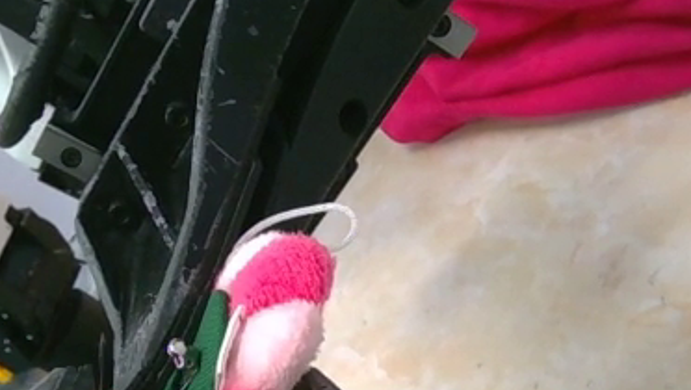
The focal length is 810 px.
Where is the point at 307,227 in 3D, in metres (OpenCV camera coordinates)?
(-0.009, 0.007, 0.181)

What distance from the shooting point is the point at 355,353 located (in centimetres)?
40.9

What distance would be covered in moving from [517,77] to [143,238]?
260 millimetres

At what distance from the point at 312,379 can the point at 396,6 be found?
0.10 m

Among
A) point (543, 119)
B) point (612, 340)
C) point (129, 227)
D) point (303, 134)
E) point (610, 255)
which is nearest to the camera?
point (303, 134)

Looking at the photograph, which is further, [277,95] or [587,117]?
[587,117]

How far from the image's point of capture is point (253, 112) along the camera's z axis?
0.572ft

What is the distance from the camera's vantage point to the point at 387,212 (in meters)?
0.46

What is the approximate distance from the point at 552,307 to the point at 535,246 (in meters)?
0.04

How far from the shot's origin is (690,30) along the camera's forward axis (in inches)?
14.06

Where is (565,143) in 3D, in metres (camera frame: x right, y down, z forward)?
(0.099, -0.022, 0.397)

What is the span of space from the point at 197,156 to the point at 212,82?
0.057 feet

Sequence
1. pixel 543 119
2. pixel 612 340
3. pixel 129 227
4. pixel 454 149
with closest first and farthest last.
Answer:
pixel 129 227, pixel 612 340, pixel 543 119, pixel 454 149

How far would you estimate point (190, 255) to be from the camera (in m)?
0.15

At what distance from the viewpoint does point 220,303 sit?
13.6 cm

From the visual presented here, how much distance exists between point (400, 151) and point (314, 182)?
31.2 cm

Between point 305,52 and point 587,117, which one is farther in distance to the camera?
point 587,117

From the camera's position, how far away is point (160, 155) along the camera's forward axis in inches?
7.88

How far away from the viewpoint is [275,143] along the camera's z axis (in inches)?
7.15

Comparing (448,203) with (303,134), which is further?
(448,203)

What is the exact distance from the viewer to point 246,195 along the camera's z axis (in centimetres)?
16.9

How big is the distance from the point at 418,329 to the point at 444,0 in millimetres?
219

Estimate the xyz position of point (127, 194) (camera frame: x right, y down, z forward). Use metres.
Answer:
(-0.056, 0.000, 0.203)
